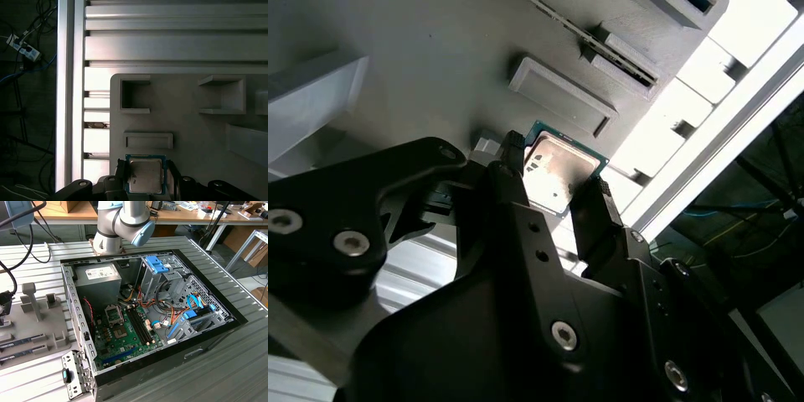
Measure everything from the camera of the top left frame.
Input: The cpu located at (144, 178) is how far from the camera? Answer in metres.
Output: About 0.142 metres from the camera.
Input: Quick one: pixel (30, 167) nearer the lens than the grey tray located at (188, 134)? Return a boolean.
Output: false
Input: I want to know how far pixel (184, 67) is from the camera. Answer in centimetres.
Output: I'd estimate 21.0 centimetres.
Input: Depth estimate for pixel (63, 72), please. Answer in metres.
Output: 0.213 metres from the camera.
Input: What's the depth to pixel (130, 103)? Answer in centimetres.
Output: Approximately 20.3 centimetres.
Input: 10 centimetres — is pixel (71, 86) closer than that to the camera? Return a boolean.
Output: false
